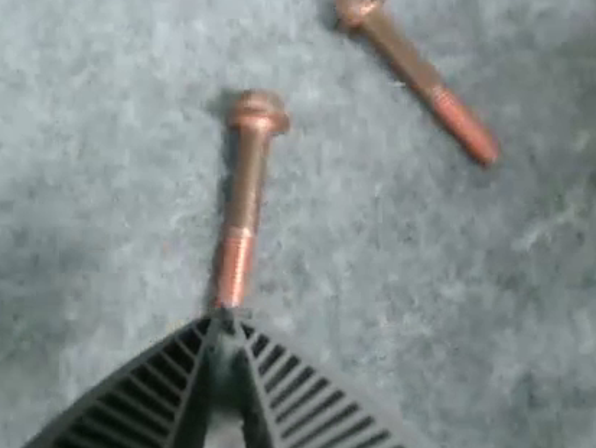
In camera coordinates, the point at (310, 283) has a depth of 20 centimetres.
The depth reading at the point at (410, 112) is 22 centimetres.
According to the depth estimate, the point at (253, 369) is 11 centimetres from the camera.
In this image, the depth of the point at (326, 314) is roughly 20 centimetres.
